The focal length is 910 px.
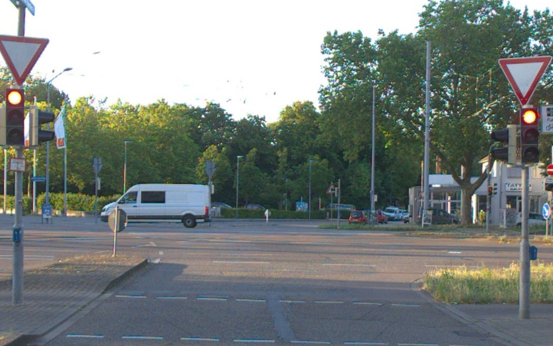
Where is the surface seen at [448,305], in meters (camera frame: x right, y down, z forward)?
(3.00, 2.21, 15.87)

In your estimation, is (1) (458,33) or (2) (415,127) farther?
(2) (415,127)

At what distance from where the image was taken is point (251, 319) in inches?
519

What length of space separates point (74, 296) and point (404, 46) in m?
55.5

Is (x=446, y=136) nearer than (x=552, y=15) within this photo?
Yes

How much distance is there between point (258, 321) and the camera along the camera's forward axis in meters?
13.1

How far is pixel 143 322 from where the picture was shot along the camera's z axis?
12451 mm

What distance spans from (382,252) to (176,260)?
7.68m

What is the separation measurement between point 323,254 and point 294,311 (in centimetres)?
1423

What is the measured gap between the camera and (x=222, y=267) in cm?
2321

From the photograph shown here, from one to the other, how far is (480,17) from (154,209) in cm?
2811

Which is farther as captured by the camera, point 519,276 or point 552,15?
point 552,15

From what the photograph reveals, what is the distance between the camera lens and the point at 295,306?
1508cm

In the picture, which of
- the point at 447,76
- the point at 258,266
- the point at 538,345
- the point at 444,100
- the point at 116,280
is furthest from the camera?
the point at 444,100

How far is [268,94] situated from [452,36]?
28.1 m

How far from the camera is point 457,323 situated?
13663mm

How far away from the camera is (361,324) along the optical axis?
13105 millimetres

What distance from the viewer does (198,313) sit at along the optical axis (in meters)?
13.7

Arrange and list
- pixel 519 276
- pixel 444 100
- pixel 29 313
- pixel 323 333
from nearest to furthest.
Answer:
pixel 323 333
pixel 29 313
pixel 519 276
pixel 444 100

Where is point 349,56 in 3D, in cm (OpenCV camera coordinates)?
(542, -818, 6766)

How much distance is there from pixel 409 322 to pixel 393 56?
5490 cm

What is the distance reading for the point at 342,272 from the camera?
22.7 meters

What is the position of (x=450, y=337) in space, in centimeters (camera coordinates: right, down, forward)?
(231, 207, 1200)
